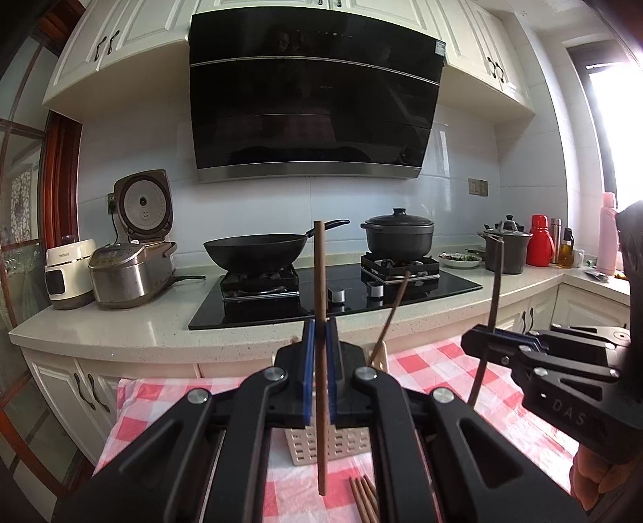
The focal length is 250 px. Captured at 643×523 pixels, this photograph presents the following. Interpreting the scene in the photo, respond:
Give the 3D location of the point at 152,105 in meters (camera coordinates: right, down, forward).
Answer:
(-0.744, -0.707, 0.742)

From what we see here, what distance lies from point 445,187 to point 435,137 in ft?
0.89

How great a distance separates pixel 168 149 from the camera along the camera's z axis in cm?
81.8

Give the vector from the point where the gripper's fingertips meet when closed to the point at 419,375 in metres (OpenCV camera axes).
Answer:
(0.201, 0.189, 0.312)

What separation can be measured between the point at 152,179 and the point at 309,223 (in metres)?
0.66

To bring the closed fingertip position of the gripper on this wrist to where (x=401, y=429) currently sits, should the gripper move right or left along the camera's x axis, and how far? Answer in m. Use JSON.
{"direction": "right", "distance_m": 0.022}

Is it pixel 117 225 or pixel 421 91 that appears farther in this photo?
pixel 117 225

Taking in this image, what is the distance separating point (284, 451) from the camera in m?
0.28

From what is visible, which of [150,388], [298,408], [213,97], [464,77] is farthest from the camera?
[464,77]

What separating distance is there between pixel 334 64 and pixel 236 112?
0.36 meters

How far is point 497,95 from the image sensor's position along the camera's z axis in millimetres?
759

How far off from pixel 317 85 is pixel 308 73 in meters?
0.06

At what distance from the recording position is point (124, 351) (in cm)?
37.5

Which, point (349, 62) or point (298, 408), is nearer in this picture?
point (298, 408)

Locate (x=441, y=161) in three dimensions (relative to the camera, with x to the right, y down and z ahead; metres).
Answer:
(0.630, -0.539, 1.101)

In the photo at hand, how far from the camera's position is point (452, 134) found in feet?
3.56

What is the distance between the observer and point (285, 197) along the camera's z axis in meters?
0.97

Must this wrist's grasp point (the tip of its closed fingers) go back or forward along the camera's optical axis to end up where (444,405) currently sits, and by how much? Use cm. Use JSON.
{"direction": "back", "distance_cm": 7.1}

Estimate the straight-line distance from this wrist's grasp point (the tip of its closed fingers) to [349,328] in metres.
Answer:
0.36

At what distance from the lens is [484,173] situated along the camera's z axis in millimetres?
1176

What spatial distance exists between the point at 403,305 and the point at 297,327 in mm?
260

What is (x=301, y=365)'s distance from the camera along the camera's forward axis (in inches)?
3.43

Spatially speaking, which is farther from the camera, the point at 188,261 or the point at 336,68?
the point at 188,261

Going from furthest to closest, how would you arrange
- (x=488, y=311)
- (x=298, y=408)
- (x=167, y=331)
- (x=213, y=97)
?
(x=213, y=97) > (x=488, y=311) > (x=167, y=331) > (x=298, y=408)

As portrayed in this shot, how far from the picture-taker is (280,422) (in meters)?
0.07

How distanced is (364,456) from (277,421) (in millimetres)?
307

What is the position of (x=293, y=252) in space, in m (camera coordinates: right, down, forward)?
(-0.074, -0.033, 0.674)
